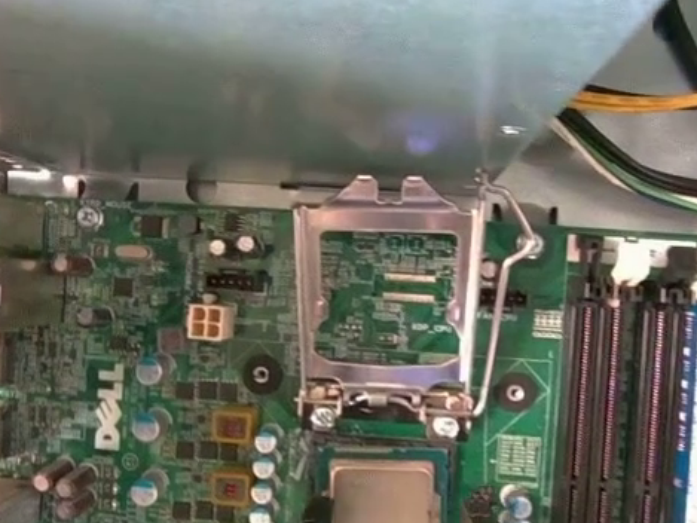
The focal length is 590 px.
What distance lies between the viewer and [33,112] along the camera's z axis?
0.386ft

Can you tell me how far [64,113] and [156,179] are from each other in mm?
73

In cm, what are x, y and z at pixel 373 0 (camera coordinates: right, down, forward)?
(0.3, -2.7, 6.2)

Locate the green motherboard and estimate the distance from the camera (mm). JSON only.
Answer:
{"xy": [113, 373], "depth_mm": 179}

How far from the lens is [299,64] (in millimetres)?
82

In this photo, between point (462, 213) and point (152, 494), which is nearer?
point (462, 213)

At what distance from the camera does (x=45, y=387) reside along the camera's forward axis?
0.591 ft

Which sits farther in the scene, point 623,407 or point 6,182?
point 6,182

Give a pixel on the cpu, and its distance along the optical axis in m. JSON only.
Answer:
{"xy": [382, 519], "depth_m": 0.164}

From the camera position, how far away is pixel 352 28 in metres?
0.069

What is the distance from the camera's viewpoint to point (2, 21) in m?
0.075

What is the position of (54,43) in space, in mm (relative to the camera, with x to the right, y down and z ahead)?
(-39, -29, 81)

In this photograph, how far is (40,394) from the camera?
180mm

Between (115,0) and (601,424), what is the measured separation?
15.5 cm

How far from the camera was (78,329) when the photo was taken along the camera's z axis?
0.592ft

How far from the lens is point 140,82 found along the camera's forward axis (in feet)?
0.309

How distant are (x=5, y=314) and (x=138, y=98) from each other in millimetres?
85

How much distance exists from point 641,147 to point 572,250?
0.042 m
